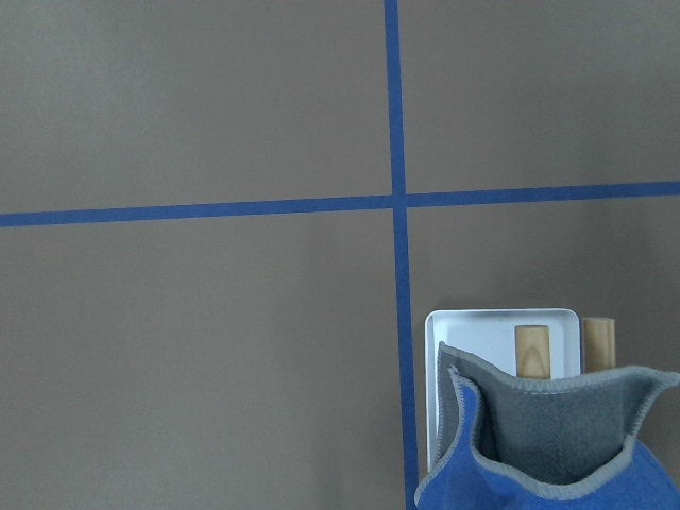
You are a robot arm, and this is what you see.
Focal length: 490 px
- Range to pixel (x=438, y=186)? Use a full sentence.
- The z-distance from the camera to pixel (x=438, y=186) is 361 millimetres.
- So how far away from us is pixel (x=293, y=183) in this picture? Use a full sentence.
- The picture puts pixel (x=293, y=183) at a depth of 368 millimetres.
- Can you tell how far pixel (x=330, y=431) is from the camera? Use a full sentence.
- The distance from the camera to pixel (x=330, y=431) is 359 millimetres.
